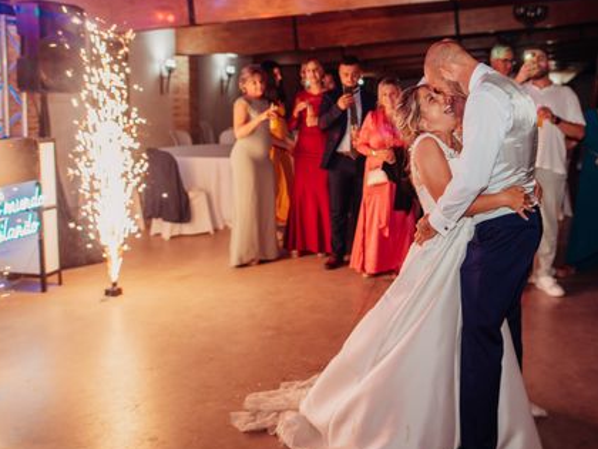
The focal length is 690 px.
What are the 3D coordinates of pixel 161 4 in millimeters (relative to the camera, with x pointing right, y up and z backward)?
(-1165, 1863, -5826)

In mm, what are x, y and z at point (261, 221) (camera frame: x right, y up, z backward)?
(-317, 27, -5864)

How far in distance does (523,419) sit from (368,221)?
115 inches

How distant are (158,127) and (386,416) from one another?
8679mm

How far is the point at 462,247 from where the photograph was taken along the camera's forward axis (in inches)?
90.3

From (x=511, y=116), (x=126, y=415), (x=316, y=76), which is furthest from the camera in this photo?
(x=316, y=76)

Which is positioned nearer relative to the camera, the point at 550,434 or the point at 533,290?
the point at 550,434

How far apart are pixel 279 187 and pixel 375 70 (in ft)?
45.5

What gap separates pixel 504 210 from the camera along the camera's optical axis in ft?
7.27

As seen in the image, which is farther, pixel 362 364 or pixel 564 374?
pixel 564 374

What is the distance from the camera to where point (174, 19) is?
5784 mm

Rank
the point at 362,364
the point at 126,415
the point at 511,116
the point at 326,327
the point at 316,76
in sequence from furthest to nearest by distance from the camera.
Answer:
1. the point at 316,76
2. the point at 326,327
3. the point at 126,415
4. the point at 362,364
5. the point at 511,116

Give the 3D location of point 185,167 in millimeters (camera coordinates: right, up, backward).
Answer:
(-1221, 619, -7486)

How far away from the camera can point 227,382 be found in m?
3.34

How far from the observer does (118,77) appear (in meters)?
5.46

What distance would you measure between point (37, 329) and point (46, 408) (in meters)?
1.26

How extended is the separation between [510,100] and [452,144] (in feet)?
1.19

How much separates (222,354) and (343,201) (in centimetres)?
224

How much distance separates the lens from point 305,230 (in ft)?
20.1

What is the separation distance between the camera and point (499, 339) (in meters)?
2.24

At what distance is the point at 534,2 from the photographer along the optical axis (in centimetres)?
896

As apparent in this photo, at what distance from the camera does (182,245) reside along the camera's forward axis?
6798mm

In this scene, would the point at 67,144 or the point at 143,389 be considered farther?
the point at 67,144
